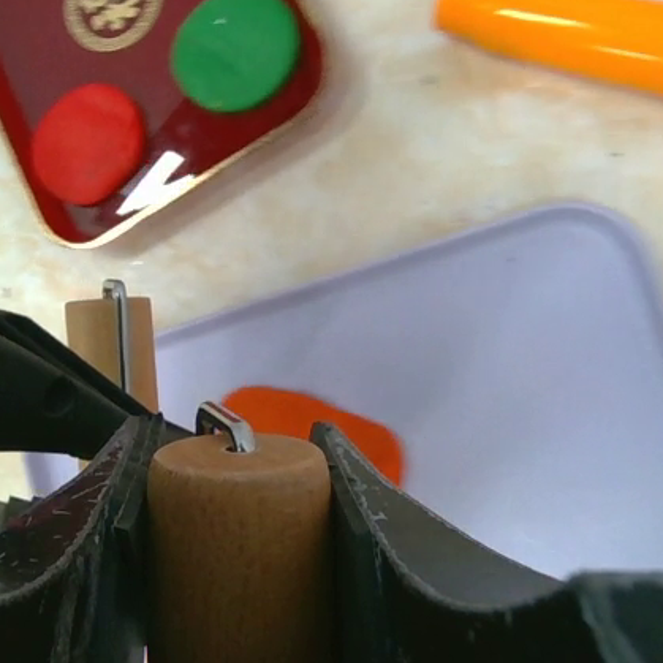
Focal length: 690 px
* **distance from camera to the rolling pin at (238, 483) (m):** 0.10
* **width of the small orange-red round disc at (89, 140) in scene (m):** 0.06
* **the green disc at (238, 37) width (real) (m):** 0.06
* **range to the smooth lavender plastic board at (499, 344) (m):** 0.30
